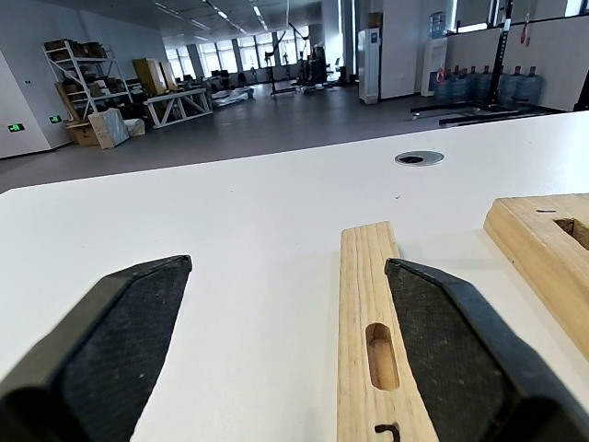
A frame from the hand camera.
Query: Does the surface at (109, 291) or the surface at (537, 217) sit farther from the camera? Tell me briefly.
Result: That would be the surface at (537, 217).
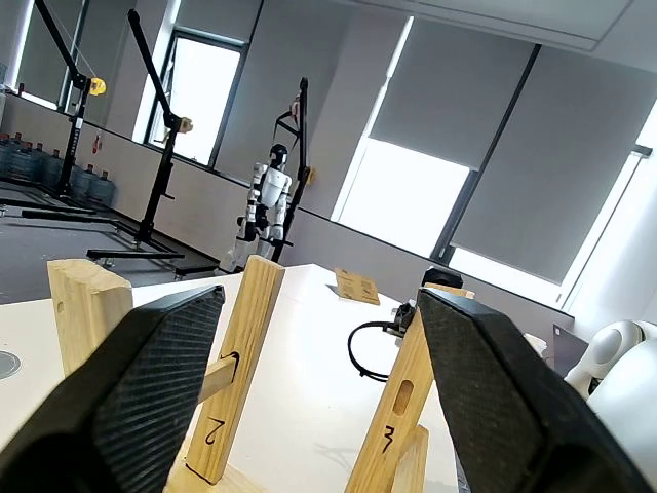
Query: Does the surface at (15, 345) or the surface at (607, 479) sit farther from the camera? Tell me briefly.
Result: That would be the surface at (15, 345).
